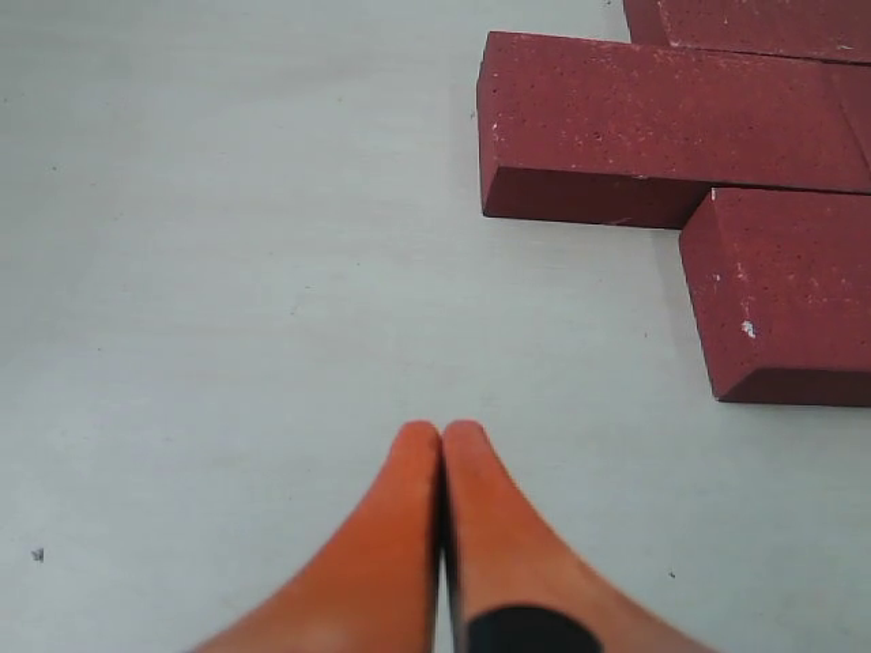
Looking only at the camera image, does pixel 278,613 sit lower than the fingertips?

Yes.

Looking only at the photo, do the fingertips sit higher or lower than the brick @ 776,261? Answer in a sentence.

The fingertips are lower in the photo.

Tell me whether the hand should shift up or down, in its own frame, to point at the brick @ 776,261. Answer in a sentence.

You'd move down.

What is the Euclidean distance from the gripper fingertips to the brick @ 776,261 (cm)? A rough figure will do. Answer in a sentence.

I'd put it at 32 cm.

